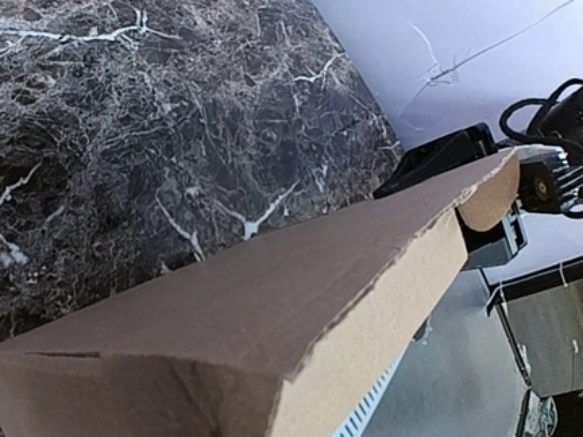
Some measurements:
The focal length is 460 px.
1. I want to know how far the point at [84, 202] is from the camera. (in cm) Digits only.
30.4
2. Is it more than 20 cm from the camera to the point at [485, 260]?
Yes.
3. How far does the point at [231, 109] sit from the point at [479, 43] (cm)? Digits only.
47.3
